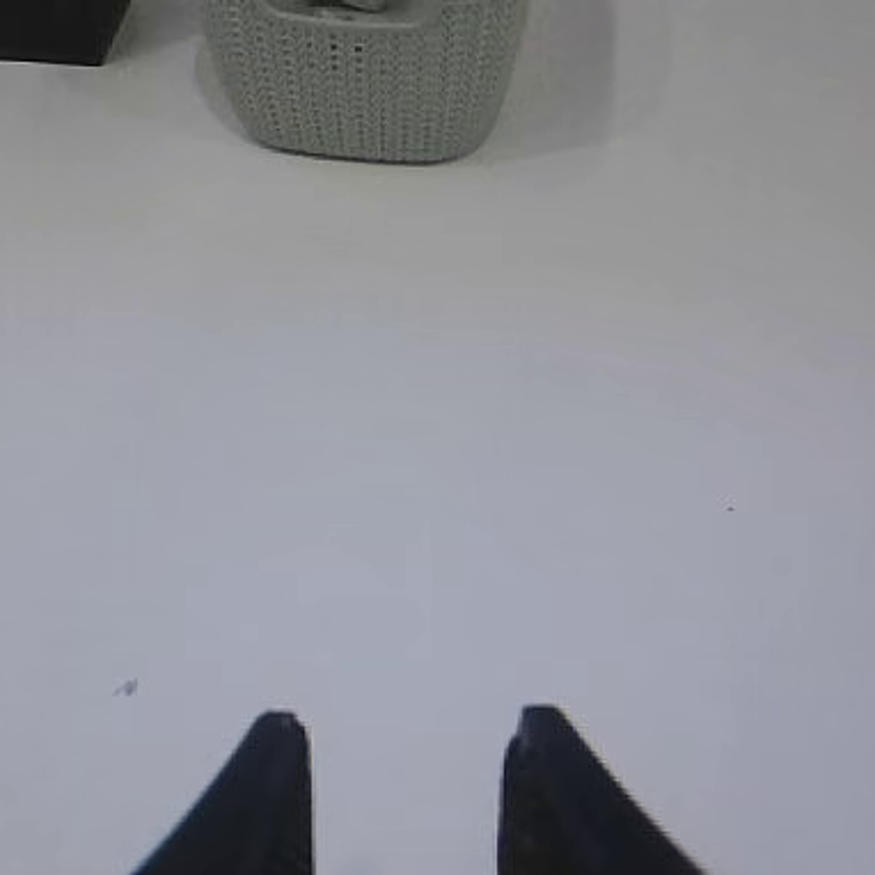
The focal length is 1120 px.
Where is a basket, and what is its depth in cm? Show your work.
Position in the image: (401, 81)
Endpoints: (221, 81), (507, 81)
Span in the image = 507 - 221 = 286 px
Real span ≈ 13.3 cm
Distance from the camera = focal length × real span / span in the image = 1120 × 13.3 / 286 = 52.1 cm
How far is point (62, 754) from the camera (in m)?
0.35
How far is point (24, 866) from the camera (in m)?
0.33
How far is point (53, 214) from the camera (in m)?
0.51
